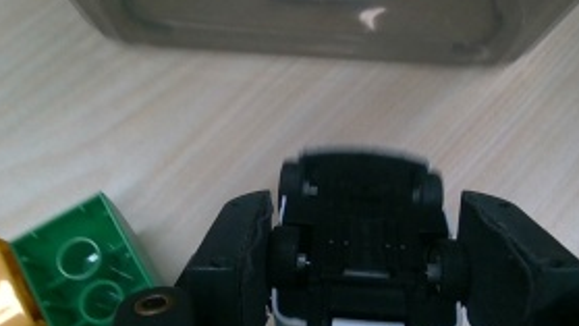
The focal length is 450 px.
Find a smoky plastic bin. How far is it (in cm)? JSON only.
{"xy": [418, 9], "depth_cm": 20.5}
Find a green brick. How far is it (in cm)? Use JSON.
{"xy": [84, 264], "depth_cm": 14.5}
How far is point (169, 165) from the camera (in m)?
0.177
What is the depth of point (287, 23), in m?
0.198
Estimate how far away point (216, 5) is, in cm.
20.0
